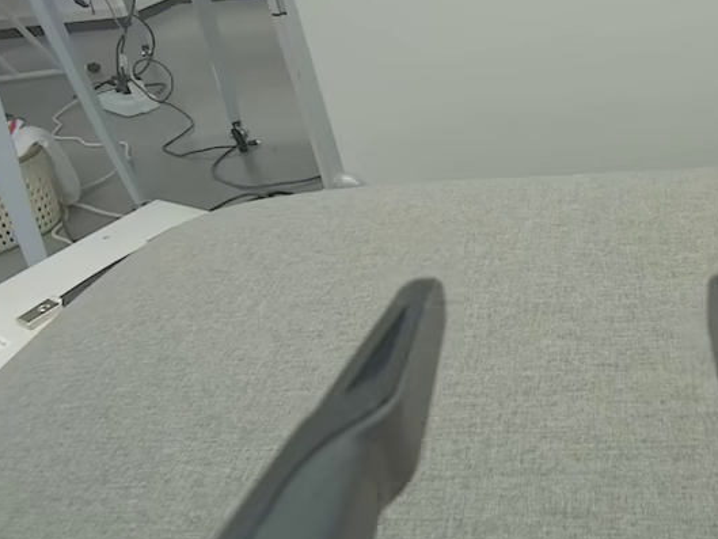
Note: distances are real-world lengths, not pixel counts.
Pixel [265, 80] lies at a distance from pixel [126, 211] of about 0.70 meters.
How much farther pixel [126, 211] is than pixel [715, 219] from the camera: 1.00 meters.
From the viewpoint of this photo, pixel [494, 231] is 0.34 meters away.
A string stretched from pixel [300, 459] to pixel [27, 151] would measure 1.31 meters.
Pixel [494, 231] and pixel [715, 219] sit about 0.12 meters from each other.
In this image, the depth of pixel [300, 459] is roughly 0.08 meters.
